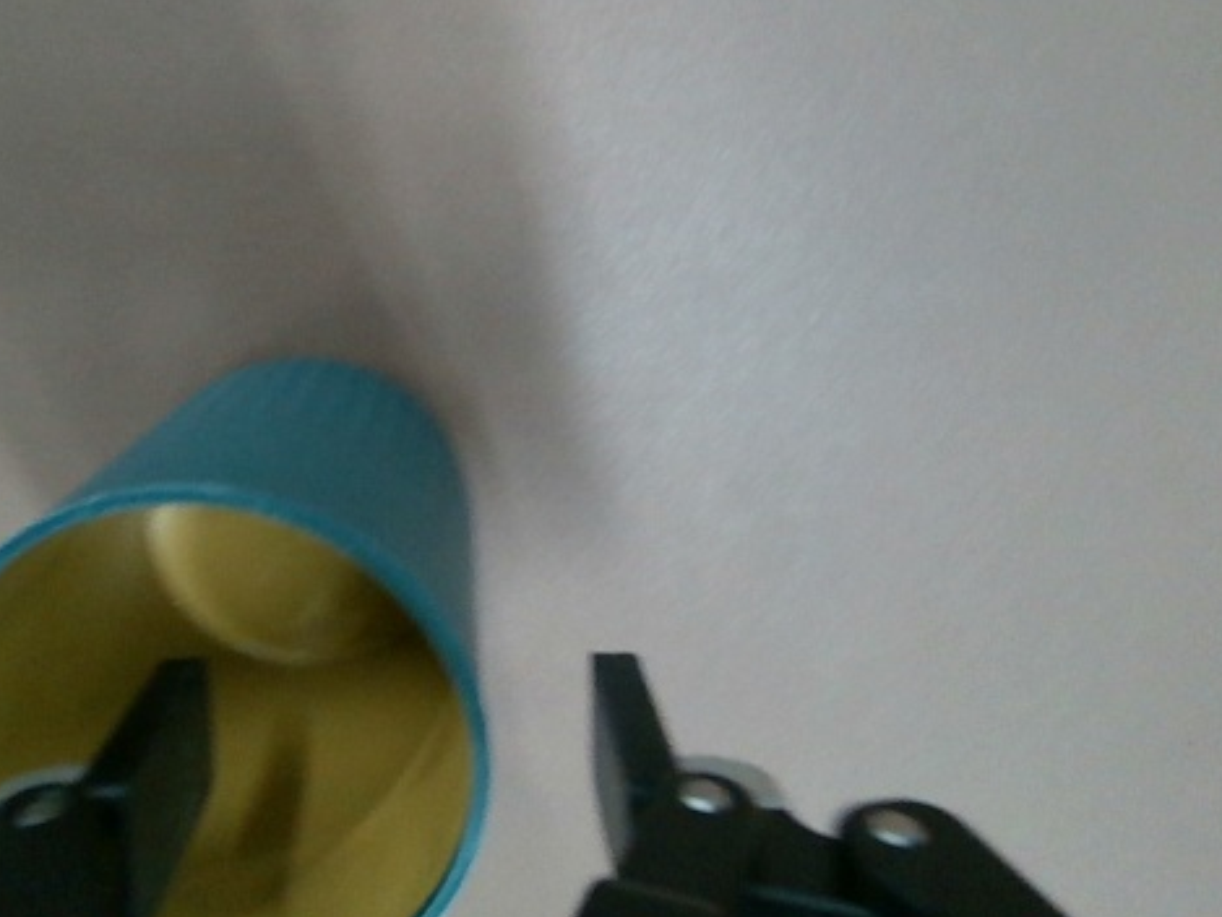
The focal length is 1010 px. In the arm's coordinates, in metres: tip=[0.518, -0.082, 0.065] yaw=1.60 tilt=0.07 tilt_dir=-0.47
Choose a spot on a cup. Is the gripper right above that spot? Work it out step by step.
Cup: at (340, 803)
Spot straight below the gripper: (425, 537)
Offset right in the image ~ -0.012 m
Offset up in the image ~ -0.022 m
Image right, in the arm's axes = (cos(yaw), sin(yaw)) = (cos(1.60), sin(1.60)) = (-0.029, 1.000)
Image up, in the arm's axes = (-sin(yaw), cos(yaw)) = (-1.000, -0.029)
Move = offset right * image right + offset up * image up = -0.012 * (-0.029, 1.000) + (-0.022) * (-1.000, -0.029) = (0.022, -0.011) m
New position = tip + move = (0.518, -0.082) + (0.022, -0.011) = (0.540, -0.093) m
Length of the move = sqrt(0.022**2 + (-0.011)**2) = 0.025 m
Lined up (within 0.02 m)? 0.025 >= 0.02, so no
